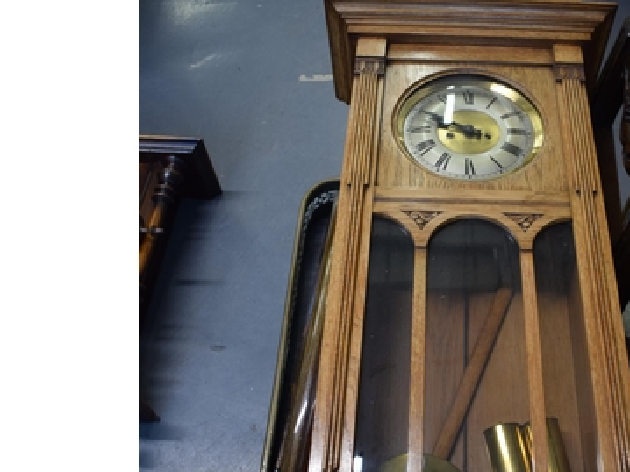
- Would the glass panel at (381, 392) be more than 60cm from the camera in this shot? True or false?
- true
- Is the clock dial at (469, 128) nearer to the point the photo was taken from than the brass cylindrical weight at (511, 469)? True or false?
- false
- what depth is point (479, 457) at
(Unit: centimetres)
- 123.7cm
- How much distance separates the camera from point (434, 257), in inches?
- 52.7in
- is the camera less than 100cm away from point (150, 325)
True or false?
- false
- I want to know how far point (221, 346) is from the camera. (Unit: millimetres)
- 1984mm
